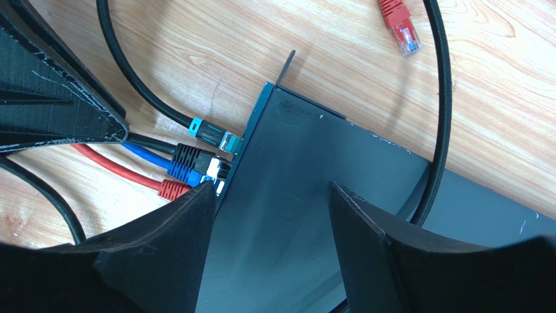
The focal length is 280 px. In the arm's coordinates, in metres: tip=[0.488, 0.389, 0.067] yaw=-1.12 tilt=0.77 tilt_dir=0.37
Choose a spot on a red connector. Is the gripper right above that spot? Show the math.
Red connector: pixel (396, 14)
Spot straight below the gripper: (273, 187)
Gap right in the image ≈ 0.080 m
Gap up in the image ≈ 0.101 m
Image right, in the arm's axes = (cos(yaw), sin(yaw)) = (cos(-1.12), sin(-1.12)) = (0.436, -0.900)
Image up, in the arm's axes = (-sin(yaw), cos(yaw)) = (0.900, 0.436)
Move = gap right × image right + gap up × image up = 0.080 × (0.436, -0.900) + 0.101 × (0.900, 0.436) = (0.126, -0.028) m
Target = tip + move = (0.488, 0.389) + (0.126, -0.028) = (0.614, 0.361) m
Distance to move = √(0.126² + (-0.028)²) = 0.129 m
Lined up (within 0.02 m)? 0.129 ≥ 0.02, so no
